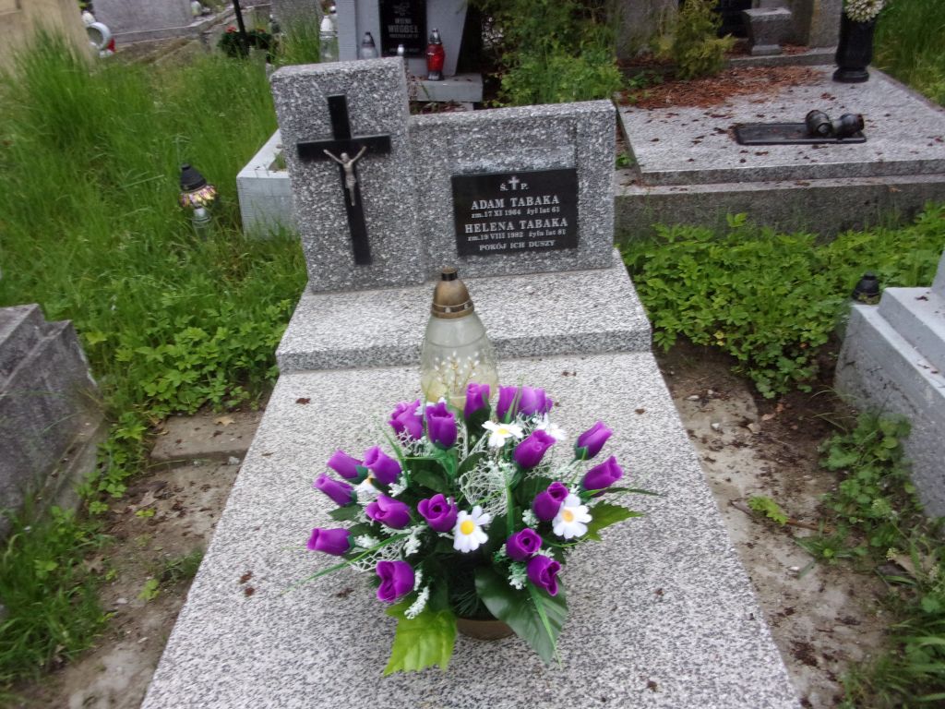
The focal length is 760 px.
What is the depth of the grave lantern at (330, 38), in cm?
450.0
